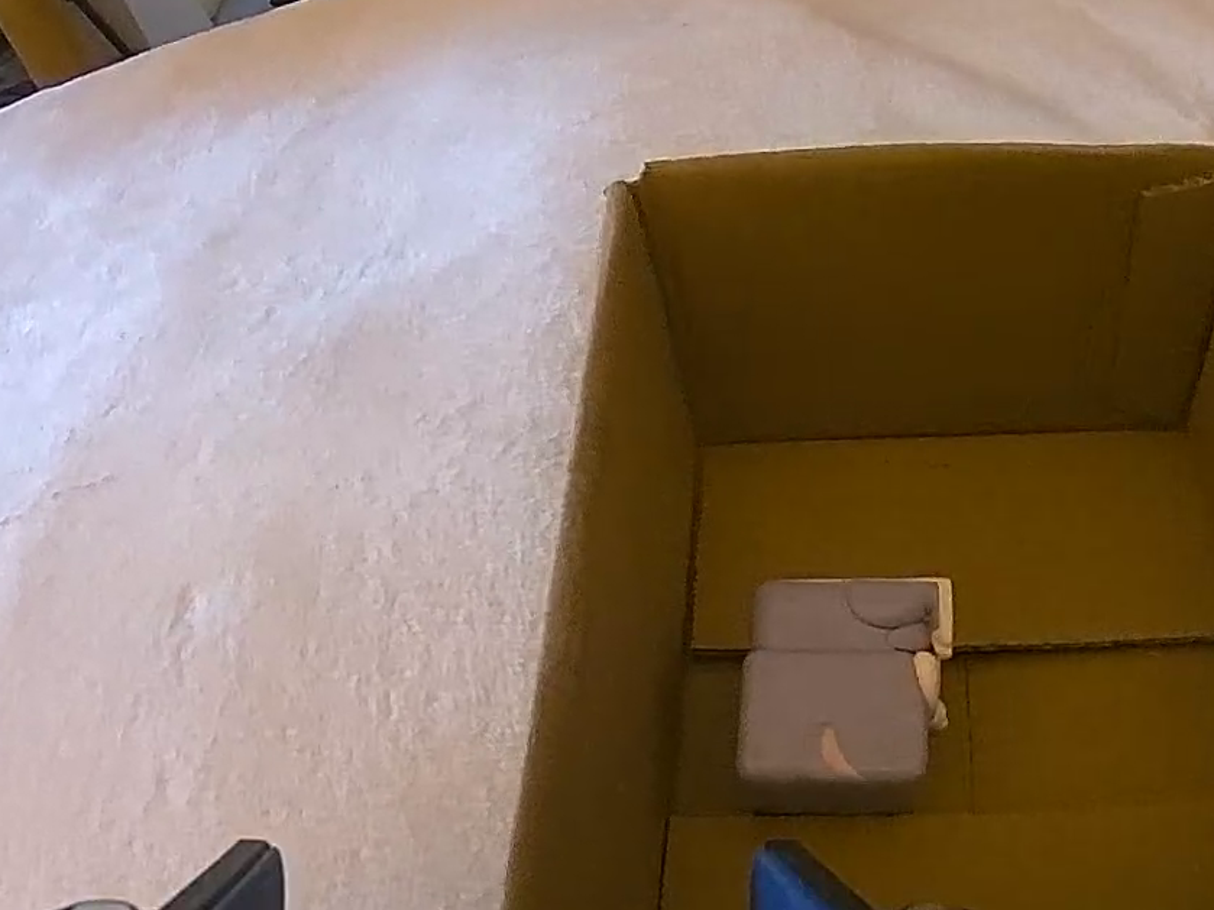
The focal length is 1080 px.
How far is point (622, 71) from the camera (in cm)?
46.4
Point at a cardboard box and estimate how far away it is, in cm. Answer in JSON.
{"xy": [1058, 381], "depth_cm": 24.8}
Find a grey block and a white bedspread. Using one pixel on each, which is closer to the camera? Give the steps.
Grey block: pixel (834, 726), depth ≈ 20.2 cm
White bedspread: pixel (78, 505), depth ≈ 38.9 cm
Compare the depths: 20.2 < 38.9
Closer to the camera: grey block
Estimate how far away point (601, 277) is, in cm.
21.1
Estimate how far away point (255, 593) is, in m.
0.331
